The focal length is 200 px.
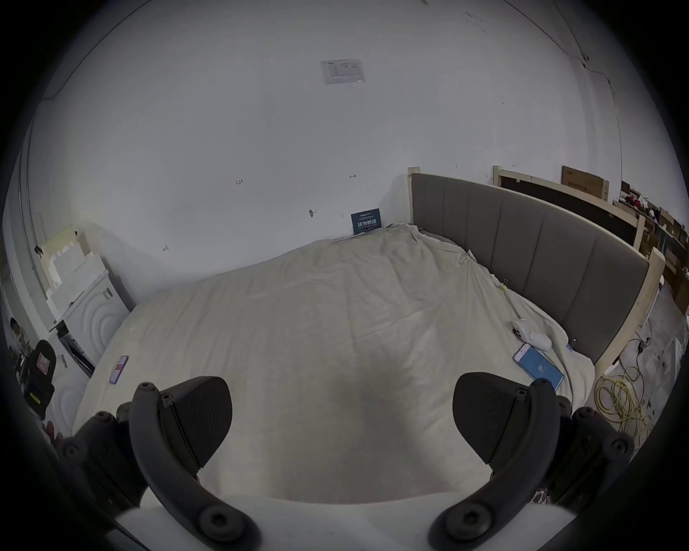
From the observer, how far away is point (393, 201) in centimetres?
117.3

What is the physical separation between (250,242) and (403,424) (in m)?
1.138

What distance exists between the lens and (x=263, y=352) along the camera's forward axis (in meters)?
0.529

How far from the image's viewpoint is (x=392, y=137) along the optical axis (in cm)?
97.7

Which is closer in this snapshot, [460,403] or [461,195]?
[460,403]

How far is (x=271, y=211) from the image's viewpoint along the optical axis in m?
1.049

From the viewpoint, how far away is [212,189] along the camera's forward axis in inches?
35.51

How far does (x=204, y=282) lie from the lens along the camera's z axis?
1.019 meters

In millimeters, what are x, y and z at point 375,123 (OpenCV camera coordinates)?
(167, -850, 921)

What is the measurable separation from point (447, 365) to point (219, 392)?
1.535ft

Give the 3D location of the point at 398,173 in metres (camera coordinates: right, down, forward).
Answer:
(0.319, -0.613, 1.093)

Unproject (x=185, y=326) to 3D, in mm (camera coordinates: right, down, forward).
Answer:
(-678, 213, 676)

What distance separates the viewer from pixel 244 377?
0.460 meters

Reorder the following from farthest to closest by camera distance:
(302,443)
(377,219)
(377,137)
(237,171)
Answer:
(377,219), (377,137), (237,171), (302,443)

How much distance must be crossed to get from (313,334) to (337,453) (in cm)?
32.9

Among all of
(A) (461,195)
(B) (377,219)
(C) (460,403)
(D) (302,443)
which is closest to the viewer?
(C) (460,403)

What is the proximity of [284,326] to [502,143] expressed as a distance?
194.8cm

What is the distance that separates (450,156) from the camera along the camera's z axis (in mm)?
1083

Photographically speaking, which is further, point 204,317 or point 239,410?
point 204,317

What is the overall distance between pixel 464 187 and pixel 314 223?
803mm

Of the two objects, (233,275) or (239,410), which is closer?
(239,410)

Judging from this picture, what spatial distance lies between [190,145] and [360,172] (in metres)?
0.985

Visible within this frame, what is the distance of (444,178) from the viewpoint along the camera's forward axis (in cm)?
75.9
